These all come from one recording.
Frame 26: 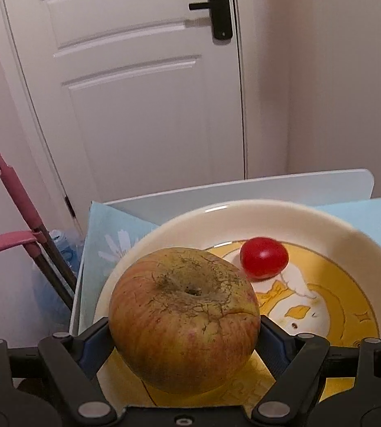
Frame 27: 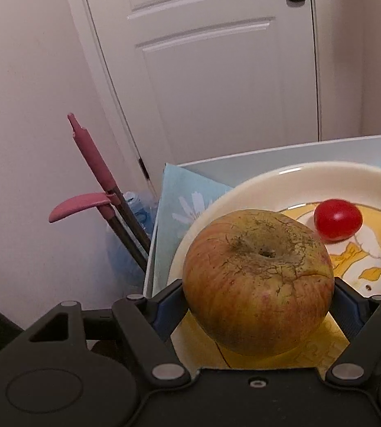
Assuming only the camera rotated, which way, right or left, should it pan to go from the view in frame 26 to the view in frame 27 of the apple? left
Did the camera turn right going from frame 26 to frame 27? no
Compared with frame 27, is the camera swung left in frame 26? no
